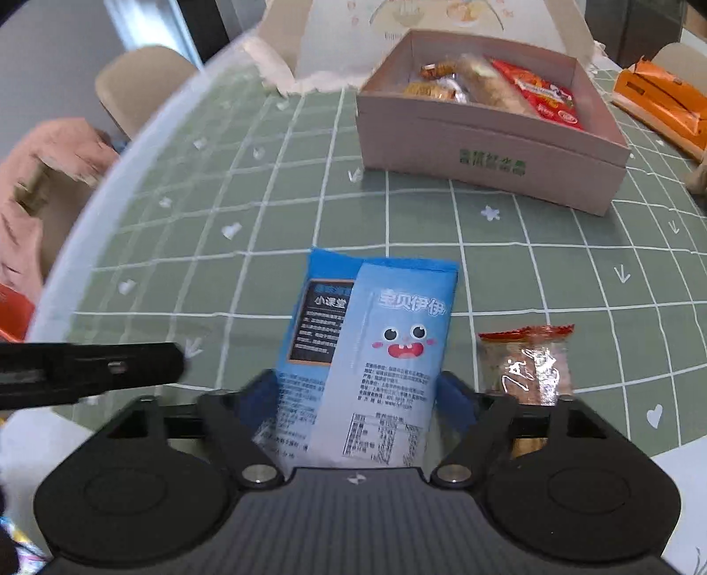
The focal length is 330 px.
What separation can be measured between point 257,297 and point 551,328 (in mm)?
186

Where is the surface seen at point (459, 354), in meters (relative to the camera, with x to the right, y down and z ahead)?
(0.057, 0.031, 0.175)

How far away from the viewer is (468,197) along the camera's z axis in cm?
23.0

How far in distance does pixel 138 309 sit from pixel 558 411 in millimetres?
279

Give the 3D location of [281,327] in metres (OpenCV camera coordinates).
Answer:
(-0.047, 0.018, 0.201)

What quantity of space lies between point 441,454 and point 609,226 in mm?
217

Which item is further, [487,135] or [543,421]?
[487,135]

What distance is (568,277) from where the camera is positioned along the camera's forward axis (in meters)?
0.187

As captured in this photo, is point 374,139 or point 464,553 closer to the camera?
point 464,553

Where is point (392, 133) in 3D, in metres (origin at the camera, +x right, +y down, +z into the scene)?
(0.026, -0.121, 0.219)

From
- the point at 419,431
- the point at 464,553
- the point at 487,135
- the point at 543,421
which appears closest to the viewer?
the point at 464,553

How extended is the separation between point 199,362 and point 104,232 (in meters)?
0.244

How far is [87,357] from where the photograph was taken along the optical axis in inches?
3.40

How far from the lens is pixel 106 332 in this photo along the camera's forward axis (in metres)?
0.220

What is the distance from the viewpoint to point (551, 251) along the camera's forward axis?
0.199 meters

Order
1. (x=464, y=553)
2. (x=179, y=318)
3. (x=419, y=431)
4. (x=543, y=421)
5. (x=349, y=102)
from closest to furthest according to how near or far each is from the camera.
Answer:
(x=464, y=553) → (x=543, y=421) → (x=419, y=431) → (x=179, y=318) → (x=349, y=102)

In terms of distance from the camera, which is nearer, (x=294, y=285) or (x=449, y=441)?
(x=449, y=441)

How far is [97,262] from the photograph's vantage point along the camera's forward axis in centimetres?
26.9

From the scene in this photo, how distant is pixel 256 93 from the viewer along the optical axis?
1.262 feet

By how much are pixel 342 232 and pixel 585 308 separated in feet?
0.574

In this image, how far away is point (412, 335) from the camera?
0.503ft

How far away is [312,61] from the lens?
1.159 ft

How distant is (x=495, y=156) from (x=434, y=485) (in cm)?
22.0
